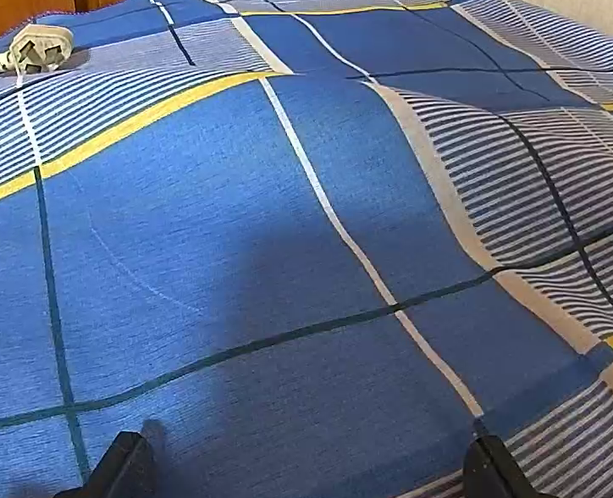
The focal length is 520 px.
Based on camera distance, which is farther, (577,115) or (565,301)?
(577,115)

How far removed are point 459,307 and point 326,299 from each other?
0.128 feet

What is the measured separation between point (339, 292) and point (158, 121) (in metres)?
0.095

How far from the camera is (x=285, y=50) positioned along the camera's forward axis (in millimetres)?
279

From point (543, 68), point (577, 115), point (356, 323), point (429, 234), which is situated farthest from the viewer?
point (543, 68)

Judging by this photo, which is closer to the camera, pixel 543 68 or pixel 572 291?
pixel 572 291

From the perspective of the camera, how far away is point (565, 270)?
0.161 metres

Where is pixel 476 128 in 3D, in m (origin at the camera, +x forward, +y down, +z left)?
(0.177, -0.044, -0.060)

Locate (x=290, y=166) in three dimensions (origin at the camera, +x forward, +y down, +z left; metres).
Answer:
(0.178, -0.029, 0.005)

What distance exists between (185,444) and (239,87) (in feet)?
0.421

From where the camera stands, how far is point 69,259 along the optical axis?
155 millimetres

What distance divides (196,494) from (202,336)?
0.146 ft

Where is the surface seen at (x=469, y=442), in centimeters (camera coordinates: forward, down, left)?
(11.4, 4.6, -3.9)

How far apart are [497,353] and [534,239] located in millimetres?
54

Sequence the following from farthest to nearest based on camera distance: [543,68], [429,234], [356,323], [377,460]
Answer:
1. [543,68]
2. [429,234]
3. [356,323]
4. [377,460]

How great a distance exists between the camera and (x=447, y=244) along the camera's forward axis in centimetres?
16.7

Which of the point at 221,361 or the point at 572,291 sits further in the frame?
the point at 572,291

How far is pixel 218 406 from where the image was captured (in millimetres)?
120

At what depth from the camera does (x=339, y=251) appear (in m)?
0.162

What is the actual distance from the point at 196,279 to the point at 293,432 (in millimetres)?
56

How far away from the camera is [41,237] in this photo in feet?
0.532

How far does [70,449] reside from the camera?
0.357 ft

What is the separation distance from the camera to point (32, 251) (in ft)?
0.516
